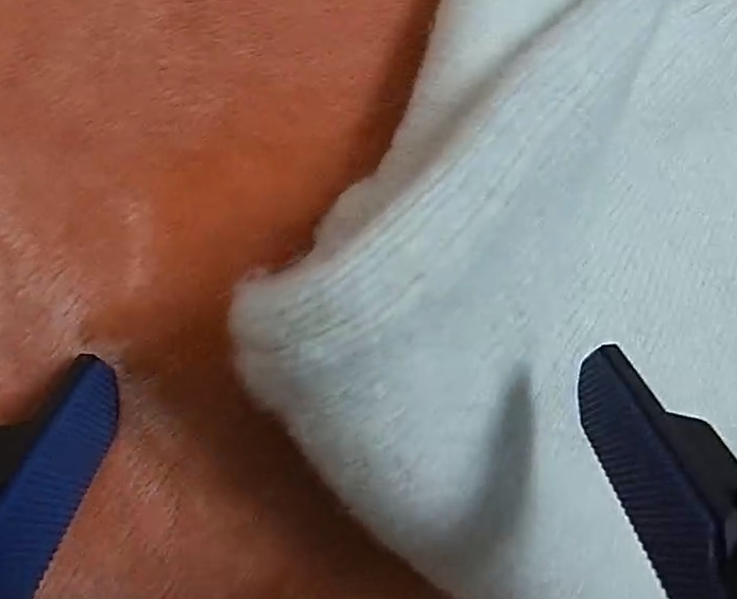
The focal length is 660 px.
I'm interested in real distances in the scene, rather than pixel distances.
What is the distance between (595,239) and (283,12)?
0.304ft

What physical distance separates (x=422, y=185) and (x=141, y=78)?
0.197 ft

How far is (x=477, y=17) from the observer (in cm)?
14.6

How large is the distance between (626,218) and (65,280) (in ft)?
0.44

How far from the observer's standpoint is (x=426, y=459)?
10.8 cm

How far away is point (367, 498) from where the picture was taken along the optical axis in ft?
0.35

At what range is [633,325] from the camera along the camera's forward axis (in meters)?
0.16

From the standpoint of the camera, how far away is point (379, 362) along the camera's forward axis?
100mm

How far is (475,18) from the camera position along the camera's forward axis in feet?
0.48

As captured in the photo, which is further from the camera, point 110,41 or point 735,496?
point 110,41

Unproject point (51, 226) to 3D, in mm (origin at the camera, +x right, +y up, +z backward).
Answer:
(-56, 11, -107)

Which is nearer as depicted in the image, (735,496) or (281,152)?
(735,496)

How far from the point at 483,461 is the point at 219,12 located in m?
0.11

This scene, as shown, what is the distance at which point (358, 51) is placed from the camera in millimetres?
148

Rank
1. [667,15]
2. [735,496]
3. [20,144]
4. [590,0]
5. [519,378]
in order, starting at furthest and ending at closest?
[667,15] > [590,0] > [519,378] > [20,144] > [735,496]

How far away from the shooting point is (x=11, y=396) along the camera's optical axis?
0.10 m

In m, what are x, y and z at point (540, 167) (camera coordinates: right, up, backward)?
(0.035, 0.026, -0.129)
